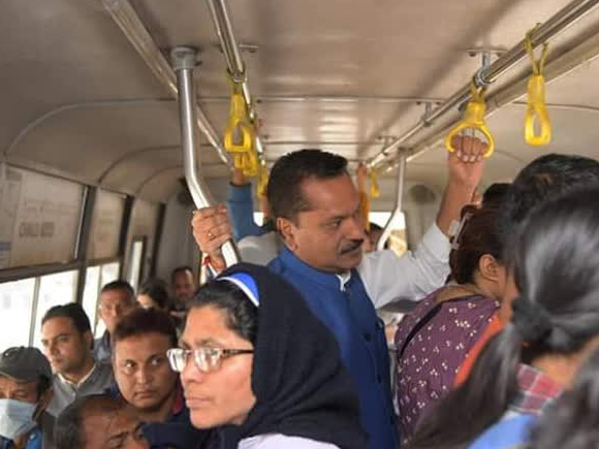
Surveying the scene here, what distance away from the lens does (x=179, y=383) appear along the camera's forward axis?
116 inches

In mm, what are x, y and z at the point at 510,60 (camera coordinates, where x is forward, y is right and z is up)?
(2298, 591, 459)

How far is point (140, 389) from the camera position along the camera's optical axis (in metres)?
2.83

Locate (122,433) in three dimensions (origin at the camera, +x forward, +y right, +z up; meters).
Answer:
(2.36, -0.51, -0.60)

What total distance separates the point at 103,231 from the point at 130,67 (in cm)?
364

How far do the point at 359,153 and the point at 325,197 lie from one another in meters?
4.13

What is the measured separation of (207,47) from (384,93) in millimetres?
1146

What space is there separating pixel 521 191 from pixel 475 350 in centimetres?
46

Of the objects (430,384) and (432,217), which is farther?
(432,217)

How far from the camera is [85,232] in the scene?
20.4ft

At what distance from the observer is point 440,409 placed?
3.38 ft

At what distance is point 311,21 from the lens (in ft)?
8.59

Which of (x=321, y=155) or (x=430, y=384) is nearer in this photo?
(x=430, y=384)

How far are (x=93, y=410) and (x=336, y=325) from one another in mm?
763

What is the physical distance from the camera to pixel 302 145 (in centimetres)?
594

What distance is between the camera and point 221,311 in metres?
1.50

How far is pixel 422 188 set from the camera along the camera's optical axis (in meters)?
8.77

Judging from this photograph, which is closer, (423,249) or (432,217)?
(423,249)

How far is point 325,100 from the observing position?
4014mm

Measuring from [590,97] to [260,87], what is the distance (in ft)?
5.04

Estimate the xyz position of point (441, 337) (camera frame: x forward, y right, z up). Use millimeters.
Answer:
(1887, 327, -259)

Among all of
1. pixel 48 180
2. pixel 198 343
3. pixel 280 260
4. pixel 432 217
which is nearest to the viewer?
pixel 198 343

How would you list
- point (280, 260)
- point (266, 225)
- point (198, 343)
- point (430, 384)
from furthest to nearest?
point (266, 225), point (280, 260), point (430, 384), point (198, 343)
